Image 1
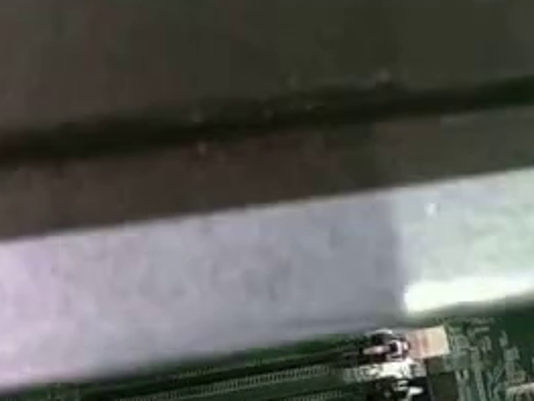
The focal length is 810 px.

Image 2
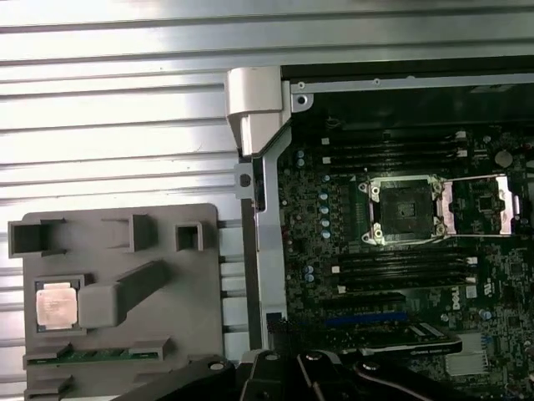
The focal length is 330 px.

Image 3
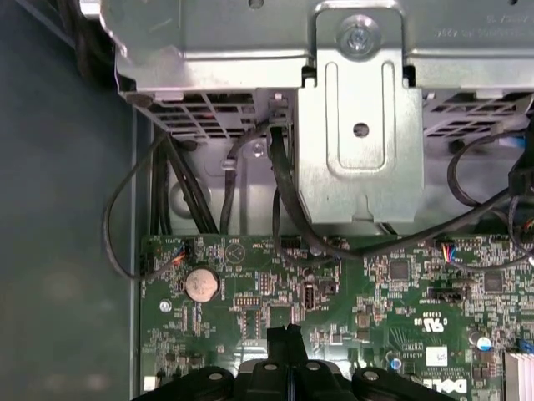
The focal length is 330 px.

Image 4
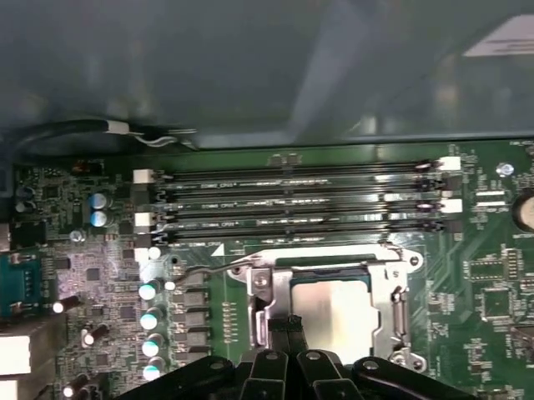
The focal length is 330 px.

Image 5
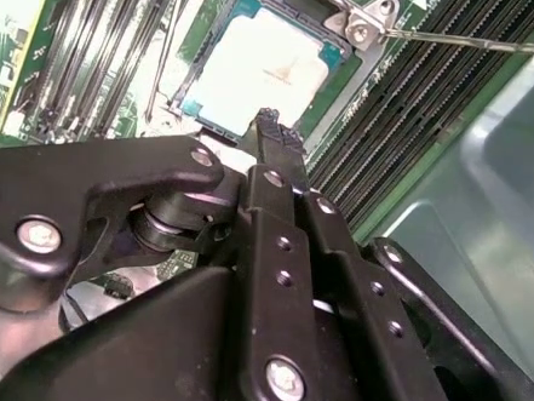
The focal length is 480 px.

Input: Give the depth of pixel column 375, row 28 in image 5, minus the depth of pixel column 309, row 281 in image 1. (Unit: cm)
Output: 14.3 centimeters
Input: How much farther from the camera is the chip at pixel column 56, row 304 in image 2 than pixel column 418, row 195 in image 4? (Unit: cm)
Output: 18.0 centimeters
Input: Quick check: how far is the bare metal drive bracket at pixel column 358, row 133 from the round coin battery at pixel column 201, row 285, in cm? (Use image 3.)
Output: 13.0 centimeters
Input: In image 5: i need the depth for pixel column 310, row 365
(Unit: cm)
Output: 6.8 centimeters
